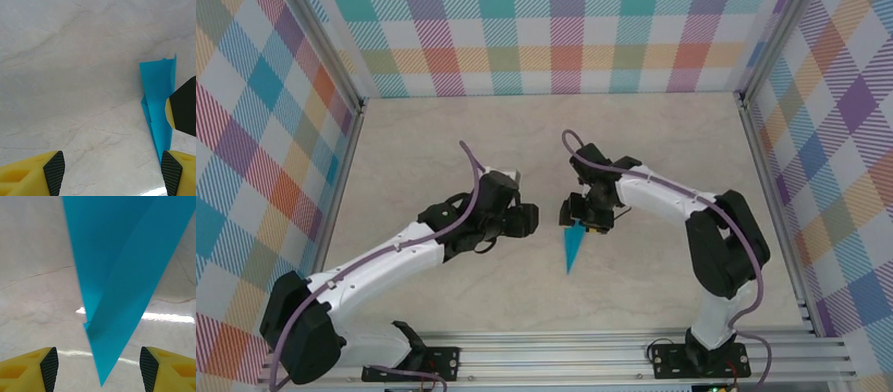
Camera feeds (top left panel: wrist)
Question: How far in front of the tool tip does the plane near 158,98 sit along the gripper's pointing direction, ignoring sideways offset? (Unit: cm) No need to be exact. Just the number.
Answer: 18

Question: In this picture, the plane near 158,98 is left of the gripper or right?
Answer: right

